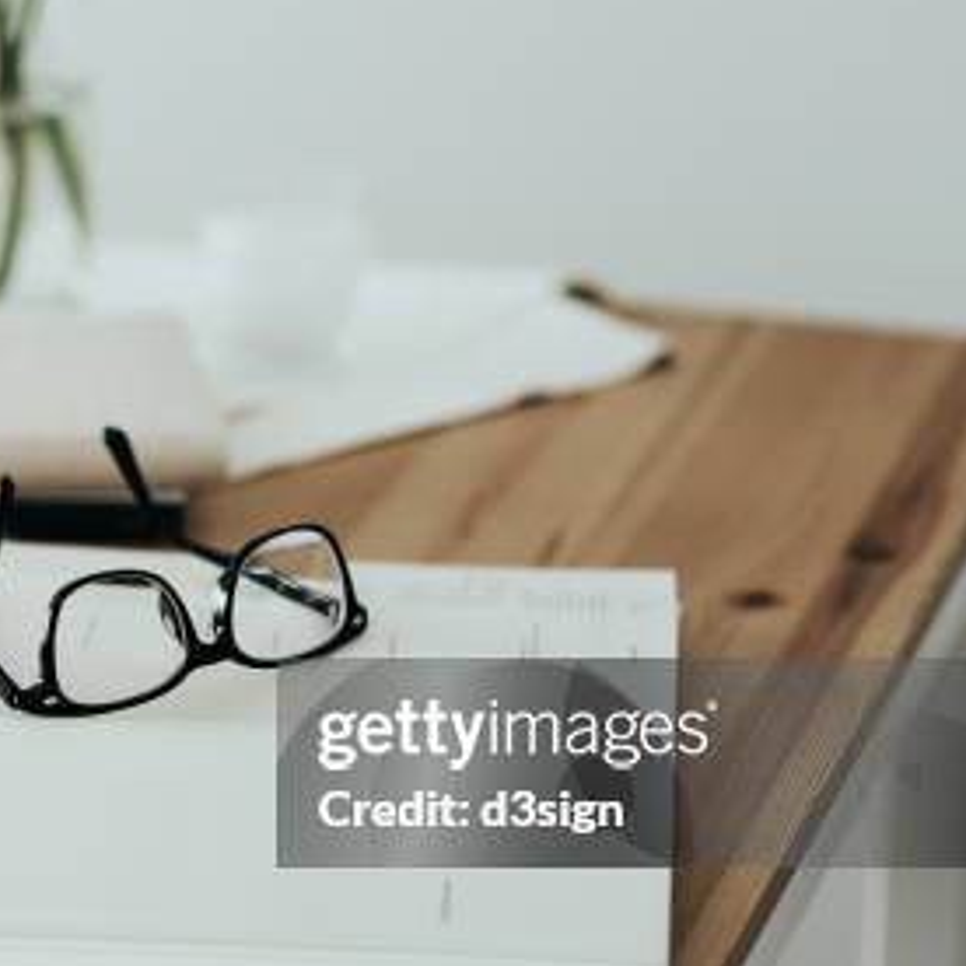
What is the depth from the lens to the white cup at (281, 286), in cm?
144.8
